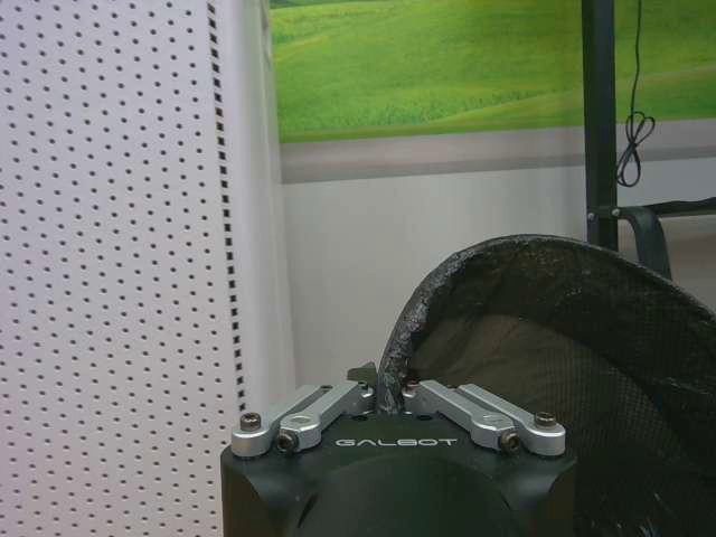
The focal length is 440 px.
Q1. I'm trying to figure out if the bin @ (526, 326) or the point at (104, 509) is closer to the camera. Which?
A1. bin @ (526, 326)

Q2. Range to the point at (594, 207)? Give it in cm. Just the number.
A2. 83.7

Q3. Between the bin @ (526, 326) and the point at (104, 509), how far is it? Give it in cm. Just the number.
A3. 44.4

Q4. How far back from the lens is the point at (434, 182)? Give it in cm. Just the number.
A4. 95.3

